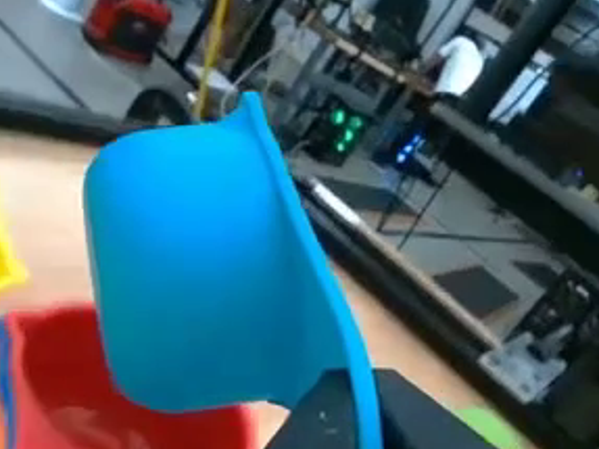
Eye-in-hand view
The red cup near (117, 439) sits 9 inches from the camera.
Pixel (201, 205) sits 5 inches from the camera.
Pixel (387, 136) sits 164 inches from the camera.
Pixel (334, 78) sits 158 inches from the camera.
Pixel (21, 364) sits 7 inches from the camera.
Pixel (136, 431) sits 9 inches from the camera.
